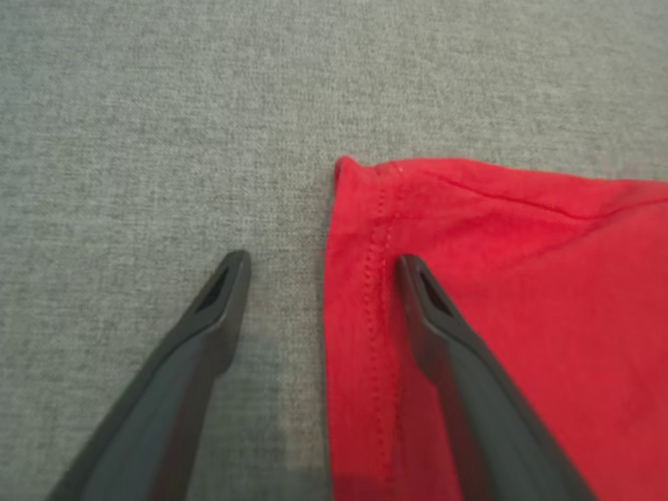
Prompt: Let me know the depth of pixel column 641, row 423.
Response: ~0.099 m

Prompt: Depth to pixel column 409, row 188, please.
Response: ~0.104 m

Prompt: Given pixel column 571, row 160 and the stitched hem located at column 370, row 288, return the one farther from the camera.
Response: pixel column 571, row 160

